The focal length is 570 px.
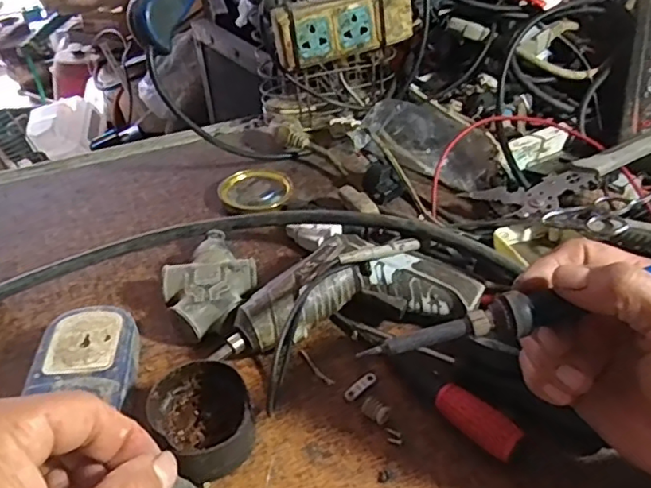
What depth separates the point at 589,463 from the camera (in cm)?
33.5

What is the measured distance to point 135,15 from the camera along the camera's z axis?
44.3 cm

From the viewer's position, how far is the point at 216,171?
57.3 centimetres

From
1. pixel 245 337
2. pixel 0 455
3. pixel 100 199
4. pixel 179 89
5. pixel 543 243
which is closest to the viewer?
pixel 0 455

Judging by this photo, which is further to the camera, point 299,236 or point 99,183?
point 99,183

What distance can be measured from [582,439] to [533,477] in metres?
0.038

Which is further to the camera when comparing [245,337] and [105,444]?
[245,337]

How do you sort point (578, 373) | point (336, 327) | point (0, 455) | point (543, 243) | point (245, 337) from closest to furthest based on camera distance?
point (0, 455) < point (578, 373) < point (245, 337) < point (336, 327) < point (543, 243)

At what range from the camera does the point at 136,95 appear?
186.7cm

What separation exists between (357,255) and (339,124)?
239 mm

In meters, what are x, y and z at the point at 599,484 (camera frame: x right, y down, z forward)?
(0.157, 0.138, 0.328)

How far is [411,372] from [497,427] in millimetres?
70

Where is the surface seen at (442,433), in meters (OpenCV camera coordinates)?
(0.072, 0.116, 0.350)

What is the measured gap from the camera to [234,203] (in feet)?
1.696

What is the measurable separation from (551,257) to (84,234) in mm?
384

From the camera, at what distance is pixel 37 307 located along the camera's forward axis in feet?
1.438

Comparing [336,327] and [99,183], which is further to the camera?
[99,183]

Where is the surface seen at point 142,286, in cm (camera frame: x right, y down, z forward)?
(-14.6, 3.4, 45.5)

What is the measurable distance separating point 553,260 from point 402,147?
307 mm

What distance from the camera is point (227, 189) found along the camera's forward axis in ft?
1.736

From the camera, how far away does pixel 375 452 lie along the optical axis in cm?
34.3

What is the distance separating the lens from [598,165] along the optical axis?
468 mm

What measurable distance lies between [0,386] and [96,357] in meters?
0.081
